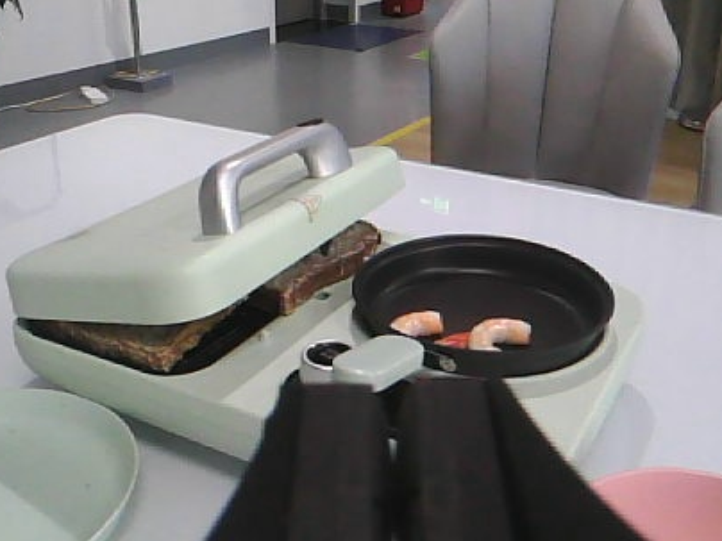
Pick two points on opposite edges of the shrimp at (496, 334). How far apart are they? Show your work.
True span: about 3.5 cm
Endpoints: (470, 334), (529, 334)
Span in pixels = 529 - 470 = 59 px
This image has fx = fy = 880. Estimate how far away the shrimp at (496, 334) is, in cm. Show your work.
Depth = focal length * true span / span in pixels = 880 * 3.5 / 59 = 52.2 cm
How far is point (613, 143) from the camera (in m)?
1.772
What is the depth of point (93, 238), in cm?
55.6
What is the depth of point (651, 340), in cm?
65.7
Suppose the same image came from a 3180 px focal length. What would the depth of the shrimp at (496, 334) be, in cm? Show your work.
Depth = focal length * true span / span in pixels = 3180 * 3.5 / 59 = 188.6 cm
